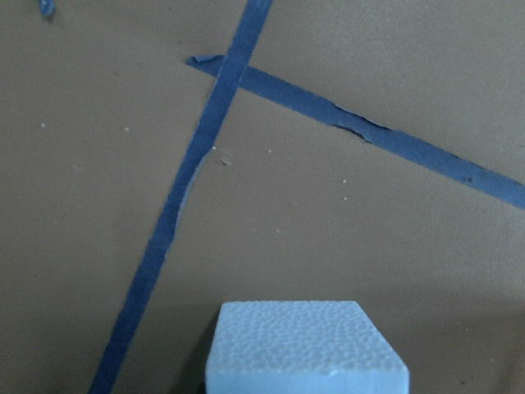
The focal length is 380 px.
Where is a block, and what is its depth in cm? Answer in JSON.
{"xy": [272, 346], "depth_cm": 12.4}
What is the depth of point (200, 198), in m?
0.166
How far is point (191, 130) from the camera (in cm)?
16.4
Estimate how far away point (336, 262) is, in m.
0.169
